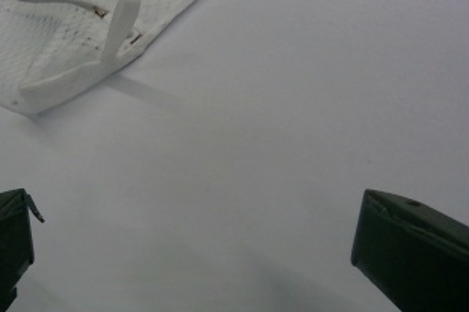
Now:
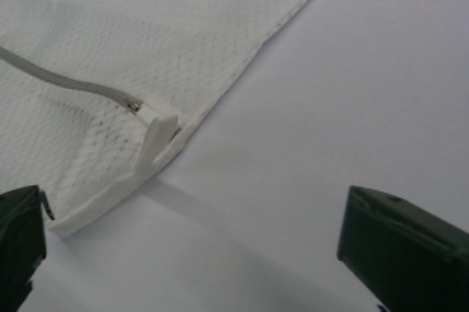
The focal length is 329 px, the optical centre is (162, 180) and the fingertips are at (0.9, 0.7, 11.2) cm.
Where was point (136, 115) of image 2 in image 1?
[102, 19]
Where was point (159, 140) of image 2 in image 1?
[123, 22]
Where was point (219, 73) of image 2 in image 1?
out of view
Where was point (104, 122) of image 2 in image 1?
[73, 23]
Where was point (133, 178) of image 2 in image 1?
[99, 66]
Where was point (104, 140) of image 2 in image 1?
[73, 35]
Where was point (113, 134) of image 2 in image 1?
[81, 31]
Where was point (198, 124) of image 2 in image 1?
[157, 34]
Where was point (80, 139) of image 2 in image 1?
[49, 38]
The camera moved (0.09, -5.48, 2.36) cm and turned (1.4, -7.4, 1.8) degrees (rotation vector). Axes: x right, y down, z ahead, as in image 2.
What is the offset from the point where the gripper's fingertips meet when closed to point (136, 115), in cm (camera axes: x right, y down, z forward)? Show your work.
In image 1: (102, 19)
Lens distortion: small
With the camera's turn undone = (102, 19) rotated by (-1.4, 7.4, -1.8) degrees = (141, 33)
Parallax in y = 33 - 115 = -82 px
Pixels from centre = 33 - 180 = -147 px
Depth = (focal length × move down - pixels from centre × move ahead) / parallax = (329 × (-5.48) - (-147) × 2.36) / (-82) = (-1802.92 - (-346.92)) / (-82) = -1456 / (-82) = 17.8 cm
Right of the camera = (x - centre x) × depth / focal length = (136 - 162) × 17.8 / 329 = -1.4 cm
Down from the camera = (y - centre y) × depth / focal length = (115 - 180) × 17.8 / 329 = -3.5 cm
Offset = (right, down, depth) - fingertips = (-1.4, -3.5, 17.8) - (0.9, 0.7, 11.2) = (-2.3, -4.2, 6.6) cm
If I closed now, would that point be between the fingertips? no
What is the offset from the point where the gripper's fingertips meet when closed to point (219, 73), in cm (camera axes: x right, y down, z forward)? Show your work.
In image 1: out of view, so can't triangulate
Estimated depth ≈ 19.5 cm
Right of the camera = (x - centre x) × depth / focal length = (219 - 162) × 19.5 / 329 = 3.4 cm
Down from the camera = (y - centre y) × depth / focal length = (73 - 180) × 19.5 / 329 = -6.3 cm
Offset = (right, down, depth) - fingertips = (3.4, -6.3, 19.5) - (0.9, 0.7, 11.2) = (2.5, -7.0, 8.3) cm
If I closed now, would that point be between the fingertips? no
